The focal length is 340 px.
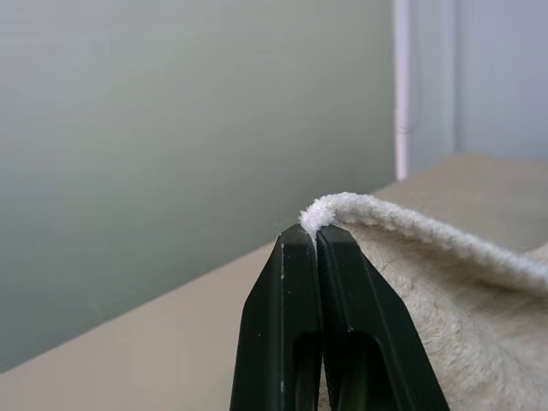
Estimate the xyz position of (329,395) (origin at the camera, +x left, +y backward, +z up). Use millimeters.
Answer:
(-11, -68, -39)

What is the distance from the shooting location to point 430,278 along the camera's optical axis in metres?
0.098

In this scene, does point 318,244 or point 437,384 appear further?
point 318,244

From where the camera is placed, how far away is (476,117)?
2.813 feet

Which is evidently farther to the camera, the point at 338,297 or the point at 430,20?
the point at 430,20

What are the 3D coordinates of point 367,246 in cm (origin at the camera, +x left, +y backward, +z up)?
(-2.7, -9.8, -1.2)

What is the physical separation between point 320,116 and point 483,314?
79.3cm

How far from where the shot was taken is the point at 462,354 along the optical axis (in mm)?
96

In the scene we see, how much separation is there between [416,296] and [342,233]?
0.109 ft

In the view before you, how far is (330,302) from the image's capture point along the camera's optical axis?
0.067m

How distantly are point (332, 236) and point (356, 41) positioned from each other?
903mm

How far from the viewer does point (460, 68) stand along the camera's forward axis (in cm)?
84.9

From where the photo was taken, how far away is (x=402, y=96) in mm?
975

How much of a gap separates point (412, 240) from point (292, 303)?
0.159 ft

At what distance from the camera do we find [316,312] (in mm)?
62

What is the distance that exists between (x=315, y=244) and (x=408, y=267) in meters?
0.032

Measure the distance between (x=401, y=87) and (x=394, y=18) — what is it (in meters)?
0.185

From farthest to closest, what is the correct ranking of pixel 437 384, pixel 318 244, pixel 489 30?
pixel 489 30 → pixel 318 244 → pixel 437 384

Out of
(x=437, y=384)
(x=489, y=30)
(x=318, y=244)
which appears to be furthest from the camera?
(x=489, y=30)

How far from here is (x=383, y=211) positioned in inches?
3.79

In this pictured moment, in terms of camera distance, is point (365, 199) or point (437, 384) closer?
point (437, 384)

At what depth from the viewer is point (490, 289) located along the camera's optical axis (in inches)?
4.03

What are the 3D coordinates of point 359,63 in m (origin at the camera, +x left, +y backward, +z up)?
(-0.223, -0.877, 0.374)
